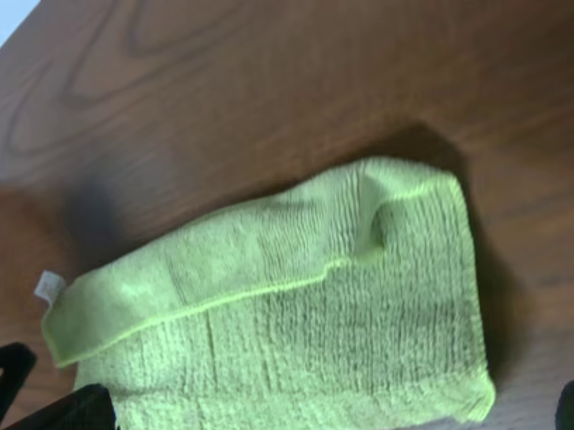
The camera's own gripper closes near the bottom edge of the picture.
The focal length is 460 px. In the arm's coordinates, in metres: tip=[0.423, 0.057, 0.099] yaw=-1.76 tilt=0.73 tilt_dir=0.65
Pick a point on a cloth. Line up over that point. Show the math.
Cloth: pixel (282, 325)
Where the gripper would land: (452, 358)
Offset right in the picture ≈ -0.083 m
Offset up in the picture ≈ 0.004 m
Picture right, in the arm's axes = (cos(yaw), sin(yaw)) = (cos(-1.76), sin(-1.76)) = (-0.188, -0.982)
Picture up, in the arm's axes = (-sin(yaw), cos(yaw)) = (0.982, -0.188)
Move = offset right · picture right + offset up · picture up = -0.083 · (-0.188, -0.982) + 0.004 · (0.982, -0.188) = (0.020, 0.081) m
New position = tip + move = (0.423, 0.057) + (0.020, 0.081) = (0.443, 0.138) m
Length of the move = √(0.020² + 0.081²) = 0.083 m
Lined up before the move (within 0.02 m)? 0.083 ≥ 0.02, so no
